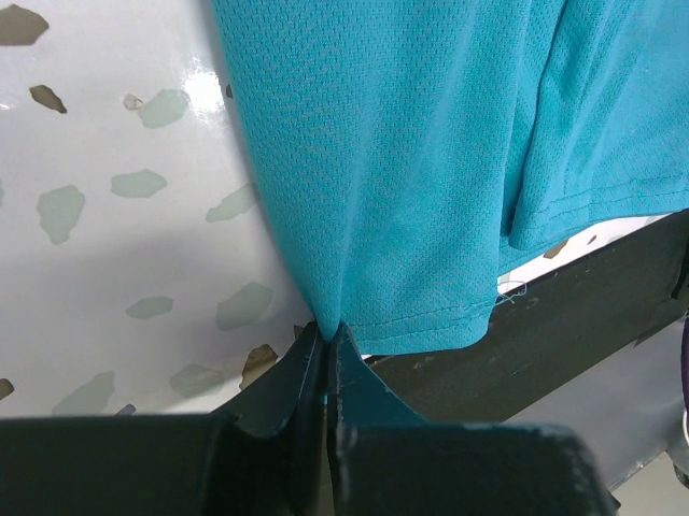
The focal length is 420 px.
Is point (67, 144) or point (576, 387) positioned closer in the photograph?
point (67, 144)

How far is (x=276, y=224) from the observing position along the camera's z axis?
0.378ft

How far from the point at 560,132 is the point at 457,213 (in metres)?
0.048

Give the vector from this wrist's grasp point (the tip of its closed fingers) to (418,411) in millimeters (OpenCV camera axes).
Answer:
(42, 51, 63)

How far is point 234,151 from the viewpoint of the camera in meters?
0.104

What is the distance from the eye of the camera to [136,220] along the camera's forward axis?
3.98 inches

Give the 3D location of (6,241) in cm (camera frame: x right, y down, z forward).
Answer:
(-7.5, -0.4, 9.0)

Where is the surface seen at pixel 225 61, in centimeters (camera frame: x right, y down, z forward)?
(-2.8, -4.5, 9.3)

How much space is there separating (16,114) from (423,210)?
0.103m

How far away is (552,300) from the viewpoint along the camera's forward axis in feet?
0.740

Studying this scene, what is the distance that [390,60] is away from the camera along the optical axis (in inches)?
4.15

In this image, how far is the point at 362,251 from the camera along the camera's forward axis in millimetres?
132

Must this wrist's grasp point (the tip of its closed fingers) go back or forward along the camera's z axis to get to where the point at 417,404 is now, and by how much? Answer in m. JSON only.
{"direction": "forward", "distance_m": 0.060}

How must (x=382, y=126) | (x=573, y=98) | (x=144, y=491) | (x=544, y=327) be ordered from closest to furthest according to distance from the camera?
(x=144, y=491)
(x=382, y=126)
(x=573, y=98)
(x=544, y=327)

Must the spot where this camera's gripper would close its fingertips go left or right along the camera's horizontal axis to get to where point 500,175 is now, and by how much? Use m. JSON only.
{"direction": "right", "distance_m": 0.055}

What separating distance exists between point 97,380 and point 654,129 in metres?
0.233

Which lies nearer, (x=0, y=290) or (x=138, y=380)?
(x=0, y=290)

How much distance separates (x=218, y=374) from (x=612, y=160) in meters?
0.180

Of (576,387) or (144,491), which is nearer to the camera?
(144,491)

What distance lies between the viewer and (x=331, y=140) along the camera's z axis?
0.347ft

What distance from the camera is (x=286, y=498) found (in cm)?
5.9

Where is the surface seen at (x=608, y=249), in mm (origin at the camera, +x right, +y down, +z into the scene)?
(144, -6, 232)

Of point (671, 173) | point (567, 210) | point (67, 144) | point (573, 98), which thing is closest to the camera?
point (67, 144)

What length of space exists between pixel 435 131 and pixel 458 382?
142 millimetres

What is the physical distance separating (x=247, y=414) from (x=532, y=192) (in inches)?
4.85

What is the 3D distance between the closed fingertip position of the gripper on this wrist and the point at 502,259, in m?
0.080

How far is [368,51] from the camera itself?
101 millimetres
